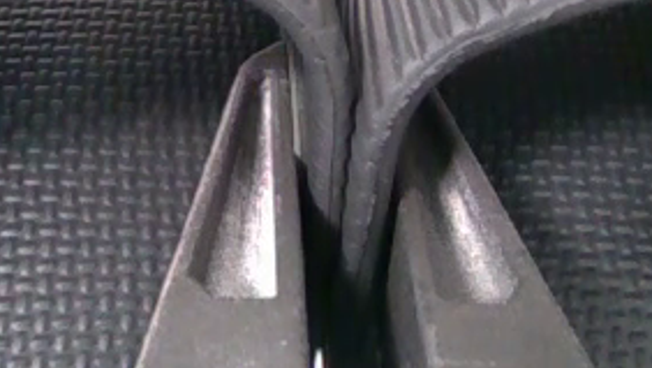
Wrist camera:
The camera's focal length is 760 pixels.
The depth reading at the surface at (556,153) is 11.9 centimeters.
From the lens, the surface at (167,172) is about 11.1 centimeters away.
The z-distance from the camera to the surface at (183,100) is 12.1 centimeters.
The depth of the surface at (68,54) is 12.2 centimeters.
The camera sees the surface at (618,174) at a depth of 11.9 centimeters.
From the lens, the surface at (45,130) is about 11.3 centimeters away.
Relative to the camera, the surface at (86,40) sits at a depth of 12.3 centimeters.
